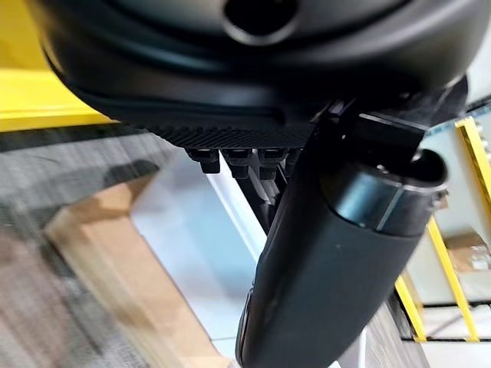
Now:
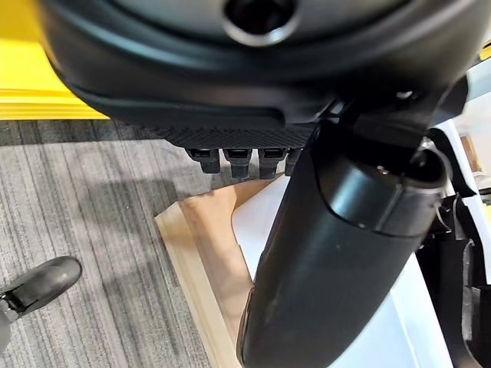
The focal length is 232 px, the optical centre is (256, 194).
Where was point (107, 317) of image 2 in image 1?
[13, 340]
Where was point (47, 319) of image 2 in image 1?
out of view
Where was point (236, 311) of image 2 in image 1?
[149, 292]
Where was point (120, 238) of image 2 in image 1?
[9, 261]
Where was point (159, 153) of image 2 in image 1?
[36, 167]
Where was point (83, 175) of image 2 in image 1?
out of view
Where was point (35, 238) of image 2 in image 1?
out of view
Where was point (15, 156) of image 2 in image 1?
out of view
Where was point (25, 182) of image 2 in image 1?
out of view
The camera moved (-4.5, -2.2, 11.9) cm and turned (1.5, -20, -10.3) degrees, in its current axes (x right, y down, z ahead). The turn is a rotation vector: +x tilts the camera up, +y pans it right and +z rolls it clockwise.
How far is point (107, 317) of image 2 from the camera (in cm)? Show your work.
In image 1: (13, 340)
Lens distortion: too large to triangulate
Estimated depth ≈ 48.8 cm
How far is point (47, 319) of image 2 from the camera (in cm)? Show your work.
In image 1: out of view, so can't triangulate
Estimated depth ≈ 44.4 cm
